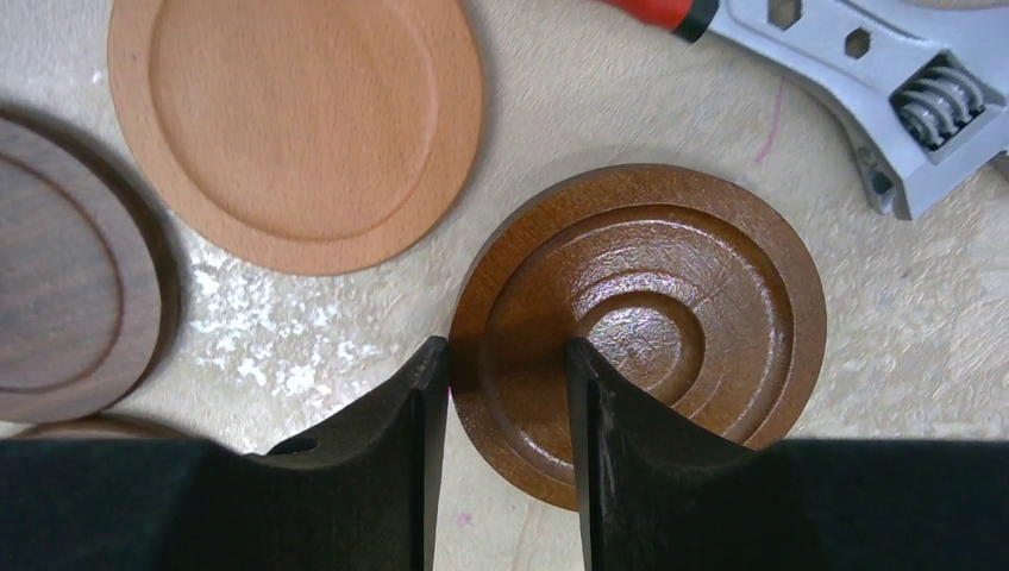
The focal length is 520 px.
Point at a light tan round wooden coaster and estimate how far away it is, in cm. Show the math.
Position in the image: (298, 119)
Edges: (125, 137), (480, 137)
Size in pixels = 480 - 125 = 355 px
Actual size ≈ 8.7 cm
Depth = focal length * actual size / size in pixels = 520 * 8.7 / 355 = 12.7 cm
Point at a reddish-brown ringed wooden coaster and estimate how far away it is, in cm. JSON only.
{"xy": [678, 297], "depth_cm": 14.5}
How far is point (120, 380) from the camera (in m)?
0.15
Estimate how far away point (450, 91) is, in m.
0.13
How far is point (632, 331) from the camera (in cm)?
14.8
